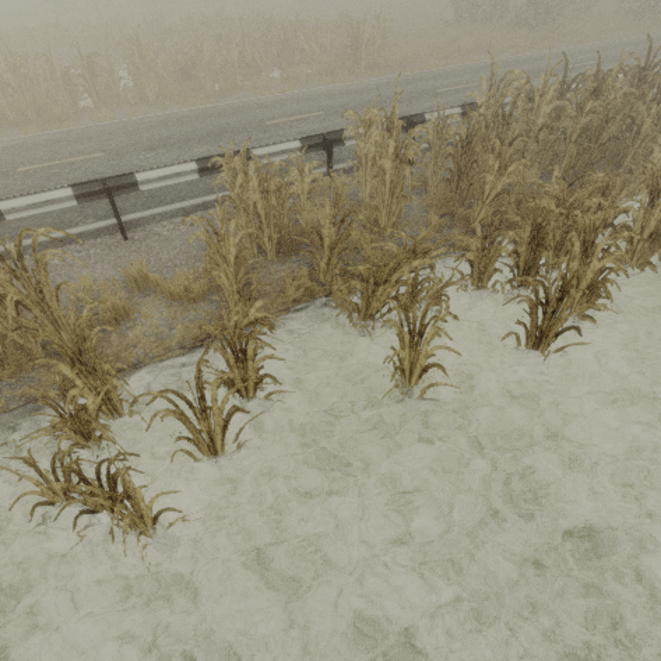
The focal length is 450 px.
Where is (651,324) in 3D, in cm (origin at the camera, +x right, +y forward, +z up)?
(461, 649, 5)

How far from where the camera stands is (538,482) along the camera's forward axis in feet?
15.1

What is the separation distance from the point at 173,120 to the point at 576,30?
23.2m

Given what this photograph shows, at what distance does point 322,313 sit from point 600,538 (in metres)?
4.19

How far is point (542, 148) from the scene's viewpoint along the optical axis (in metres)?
8.67

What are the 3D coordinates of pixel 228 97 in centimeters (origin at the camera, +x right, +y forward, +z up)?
(-356, 1646, 800)

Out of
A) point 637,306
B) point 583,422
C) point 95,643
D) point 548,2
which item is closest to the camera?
point 95,643

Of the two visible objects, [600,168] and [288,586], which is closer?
[288,586]

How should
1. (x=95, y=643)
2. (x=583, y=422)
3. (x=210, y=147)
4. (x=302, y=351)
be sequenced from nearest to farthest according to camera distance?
(x=95, y=643)
(x=583, y=422)
(x=302, y=351)
(x=210, y=147)

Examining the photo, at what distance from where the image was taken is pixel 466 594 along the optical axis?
371 cm

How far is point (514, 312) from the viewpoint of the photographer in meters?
6.96

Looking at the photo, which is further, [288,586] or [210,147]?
[210,147]

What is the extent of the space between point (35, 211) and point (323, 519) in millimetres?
6371

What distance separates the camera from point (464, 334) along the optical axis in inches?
262

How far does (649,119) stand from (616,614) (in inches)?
359

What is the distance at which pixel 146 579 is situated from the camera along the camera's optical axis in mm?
3892

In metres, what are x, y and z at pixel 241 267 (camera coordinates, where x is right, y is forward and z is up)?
(-1.21, 6.13, 0.81)

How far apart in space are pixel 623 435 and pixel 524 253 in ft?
8.71

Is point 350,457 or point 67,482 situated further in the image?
point 350,457

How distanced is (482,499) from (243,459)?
2.62 meters

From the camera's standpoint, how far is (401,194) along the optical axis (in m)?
7.22

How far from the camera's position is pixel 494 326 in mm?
6802
